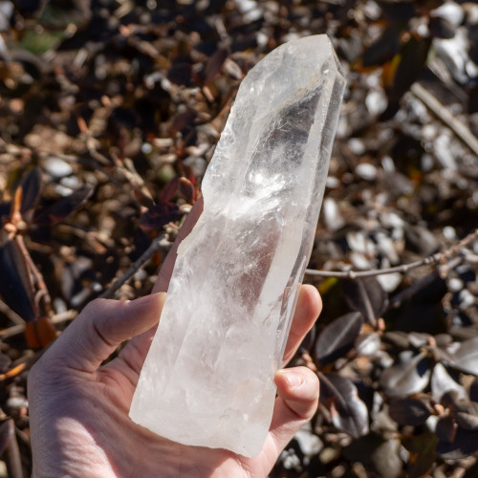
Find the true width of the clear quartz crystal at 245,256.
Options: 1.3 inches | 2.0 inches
2.0 inches
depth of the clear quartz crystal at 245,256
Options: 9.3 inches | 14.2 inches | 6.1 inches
14.2 inches
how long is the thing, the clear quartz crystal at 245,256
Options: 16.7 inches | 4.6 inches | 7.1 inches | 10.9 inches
7.1 inches
